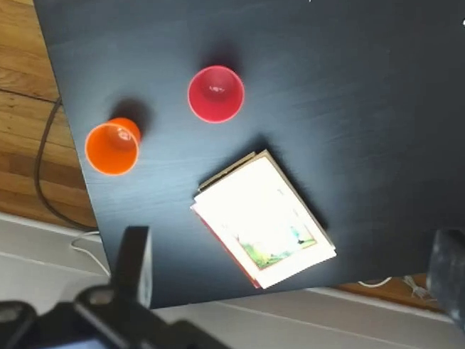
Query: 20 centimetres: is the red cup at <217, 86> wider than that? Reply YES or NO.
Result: NO
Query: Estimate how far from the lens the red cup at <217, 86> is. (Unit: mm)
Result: Approx. 782 millimetres
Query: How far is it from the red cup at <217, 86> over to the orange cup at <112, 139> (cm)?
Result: Approx. 18.3 centimetres
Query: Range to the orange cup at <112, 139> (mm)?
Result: Approx. 818 millimetres
